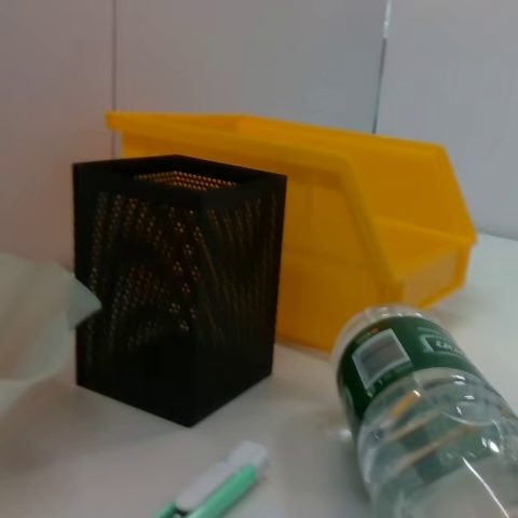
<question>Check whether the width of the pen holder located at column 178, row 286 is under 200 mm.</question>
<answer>Yes</answer>
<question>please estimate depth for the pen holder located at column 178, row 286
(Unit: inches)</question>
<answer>Its depth is about 11.3 in.</answer>
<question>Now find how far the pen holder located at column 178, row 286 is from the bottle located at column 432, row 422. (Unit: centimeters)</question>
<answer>I'd say 12.7 cm.</answer>
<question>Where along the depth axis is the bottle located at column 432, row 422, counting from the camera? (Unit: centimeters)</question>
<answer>I'd estimate 22.2 cm.</answer>
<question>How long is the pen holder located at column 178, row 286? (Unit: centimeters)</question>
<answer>I'd say 14.3 cm.</answer>
